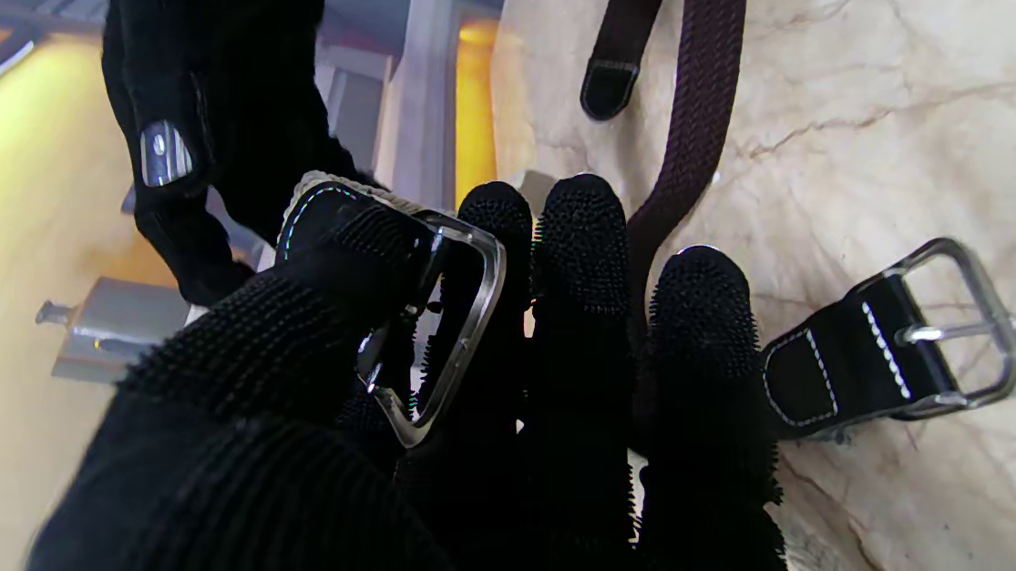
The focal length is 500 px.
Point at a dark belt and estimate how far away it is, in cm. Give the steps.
Location: (854, 368)
Endpoints: (873, 276), (906, 419)
Span in the image = sqrt((906 - 873)^2 + (419 - 276)^2) = 147 px
Real span ≈ 4.0 cm
Distance = focal length * real span / span in the image = 500 * 4.0 / 147 = 13.6 cm
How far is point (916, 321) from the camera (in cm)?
13.3
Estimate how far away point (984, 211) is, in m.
0.124
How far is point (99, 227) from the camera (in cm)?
49.8
